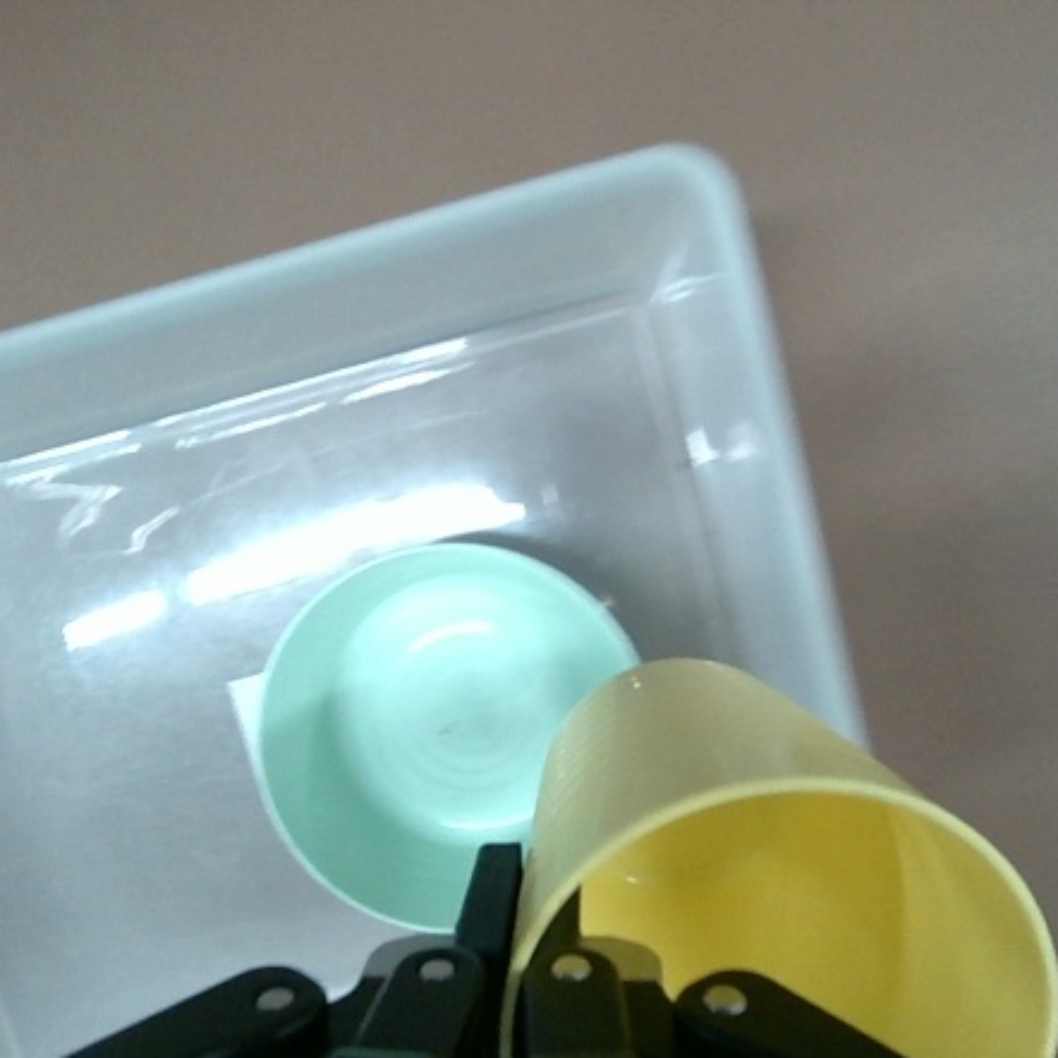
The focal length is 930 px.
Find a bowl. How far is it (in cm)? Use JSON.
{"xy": [432, 719], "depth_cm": 32.0}
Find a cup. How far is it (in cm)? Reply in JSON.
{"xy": [815, 934], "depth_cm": 18.0}
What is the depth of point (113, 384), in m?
0.273
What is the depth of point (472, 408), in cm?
30.9
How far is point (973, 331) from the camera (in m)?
0.308
